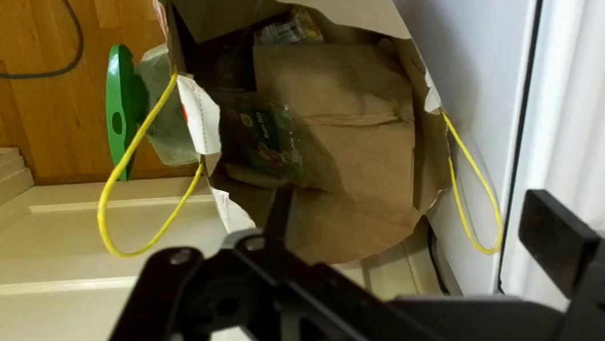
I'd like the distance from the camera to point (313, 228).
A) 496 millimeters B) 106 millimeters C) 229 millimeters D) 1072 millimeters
A) 496 millimeters
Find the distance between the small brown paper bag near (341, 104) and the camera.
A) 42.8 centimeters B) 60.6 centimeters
A) 42.8 centimeters
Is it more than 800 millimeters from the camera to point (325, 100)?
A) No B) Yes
A) No
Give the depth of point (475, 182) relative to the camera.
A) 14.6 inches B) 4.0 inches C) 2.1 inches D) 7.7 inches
A) 14.6 inches
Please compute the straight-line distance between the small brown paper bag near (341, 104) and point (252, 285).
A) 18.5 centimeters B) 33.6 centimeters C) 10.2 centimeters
B) 33.6 centimeters
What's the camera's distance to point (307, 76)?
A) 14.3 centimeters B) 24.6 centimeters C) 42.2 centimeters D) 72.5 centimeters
C) 42.2 centimeters
